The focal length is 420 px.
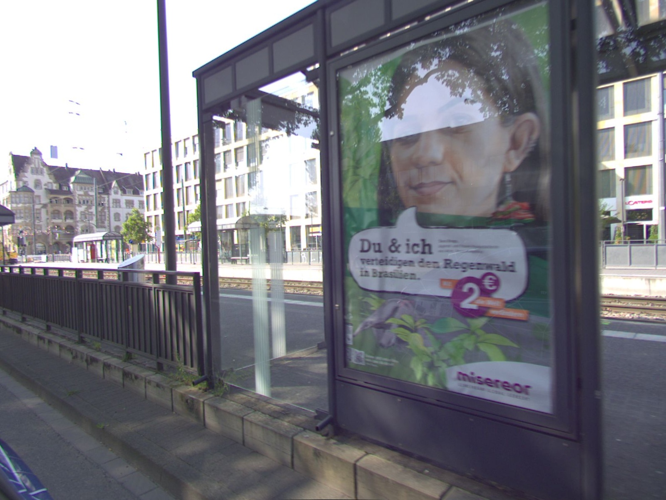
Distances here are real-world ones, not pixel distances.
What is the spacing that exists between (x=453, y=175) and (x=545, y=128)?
0.43m

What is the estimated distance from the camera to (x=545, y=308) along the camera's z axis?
9117 mm

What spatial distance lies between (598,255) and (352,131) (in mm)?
1349

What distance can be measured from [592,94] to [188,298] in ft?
29.3

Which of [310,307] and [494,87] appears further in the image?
[310,307]

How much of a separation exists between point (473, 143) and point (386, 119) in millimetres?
478

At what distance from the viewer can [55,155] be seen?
15934mm

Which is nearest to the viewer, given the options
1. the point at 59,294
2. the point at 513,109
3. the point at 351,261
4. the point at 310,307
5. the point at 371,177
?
the point at 513,109

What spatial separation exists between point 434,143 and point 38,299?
22.5ft

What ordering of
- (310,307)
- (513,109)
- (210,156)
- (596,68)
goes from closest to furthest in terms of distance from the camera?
(596,68) → (513,109) → (210,156) → (310,307)

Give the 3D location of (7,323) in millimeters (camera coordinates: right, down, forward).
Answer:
(-5796, 1268, 7400)

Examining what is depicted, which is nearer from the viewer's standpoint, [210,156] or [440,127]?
[440,127]

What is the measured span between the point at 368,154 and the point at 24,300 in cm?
729

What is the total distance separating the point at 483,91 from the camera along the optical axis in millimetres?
1885

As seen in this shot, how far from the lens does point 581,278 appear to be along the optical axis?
5.32 feet

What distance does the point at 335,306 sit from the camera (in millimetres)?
7007

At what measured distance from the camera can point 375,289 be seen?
14.2 m

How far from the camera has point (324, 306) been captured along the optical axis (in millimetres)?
7203

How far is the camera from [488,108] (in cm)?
188

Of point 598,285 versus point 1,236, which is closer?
point 598,285

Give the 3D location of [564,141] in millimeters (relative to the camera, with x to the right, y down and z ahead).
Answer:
(932, -424, 1674)

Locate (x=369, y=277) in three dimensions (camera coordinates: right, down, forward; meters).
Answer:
(1.35, 1.00, 15.48)

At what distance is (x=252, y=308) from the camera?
742cm
